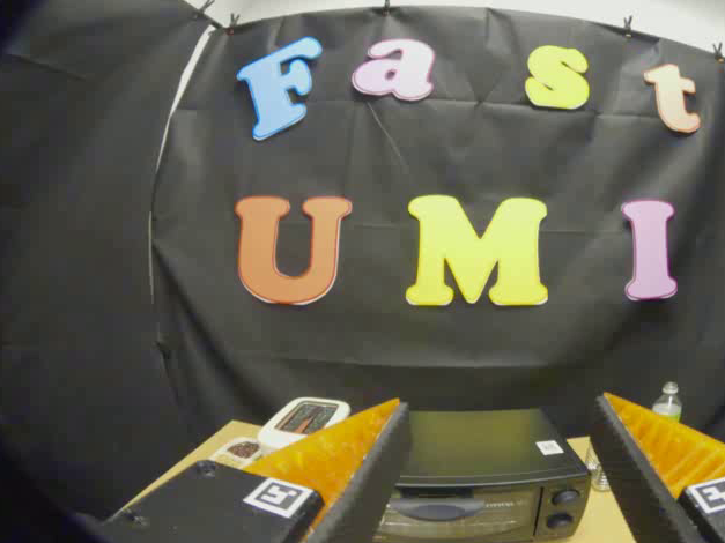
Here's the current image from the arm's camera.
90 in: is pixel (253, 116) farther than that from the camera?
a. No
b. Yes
a. No

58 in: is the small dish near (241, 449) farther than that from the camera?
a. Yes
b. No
b. No

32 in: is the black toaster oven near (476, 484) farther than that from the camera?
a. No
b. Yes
a. No

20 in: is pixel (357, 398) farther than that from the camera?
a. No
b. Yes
b. Yes

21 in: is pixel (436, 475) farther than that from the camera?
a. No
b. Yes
a. No

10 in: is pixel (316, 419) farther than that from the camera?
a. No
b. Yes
b. Yes

